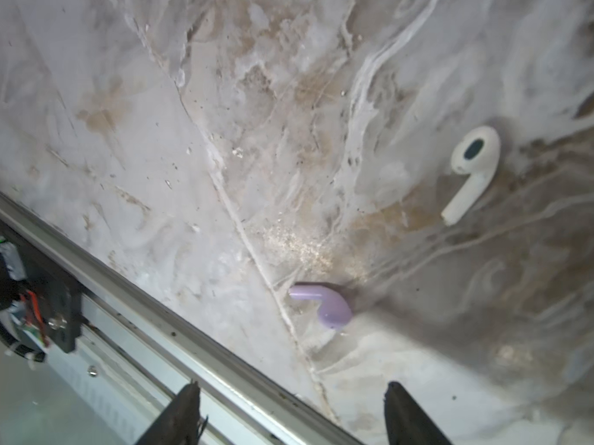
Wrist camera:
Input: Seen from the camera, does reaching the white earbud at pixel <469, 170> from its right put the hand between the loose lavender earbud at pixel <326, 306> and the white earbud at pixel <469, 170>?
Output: no
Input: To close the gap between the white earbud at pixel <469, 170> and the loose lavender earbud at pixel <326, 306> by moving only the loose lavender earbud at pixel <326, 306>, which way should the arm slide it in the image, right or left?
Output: right
